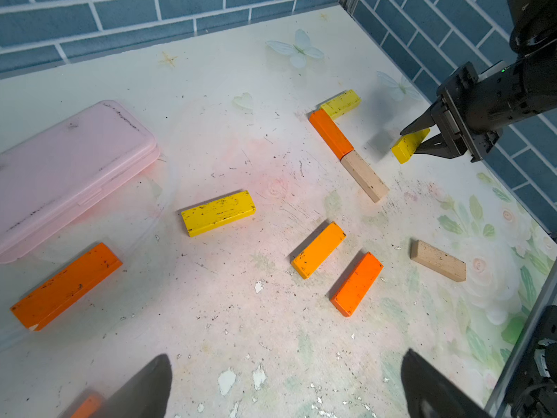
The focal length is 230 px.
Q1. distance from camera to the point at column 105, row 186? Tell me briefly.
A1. 278 millimeters or so.

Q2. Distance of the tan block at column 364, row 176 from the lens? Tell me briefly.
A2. Its depth is about 374 millimeters.

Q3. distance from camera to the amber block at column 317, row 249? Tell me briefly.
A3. Around 310 millimeters.

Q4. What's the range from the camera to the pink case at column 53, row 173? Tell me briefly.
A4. That's 260 millimeters.

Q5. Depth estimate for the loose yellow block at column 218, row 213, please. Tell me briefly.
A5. I'd estimate 299 millimeters.

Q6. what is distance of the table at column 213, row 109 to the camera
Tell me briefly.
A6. 376 millimeters, roughly.

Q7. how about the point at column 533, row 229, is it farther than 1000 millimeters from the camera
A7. no

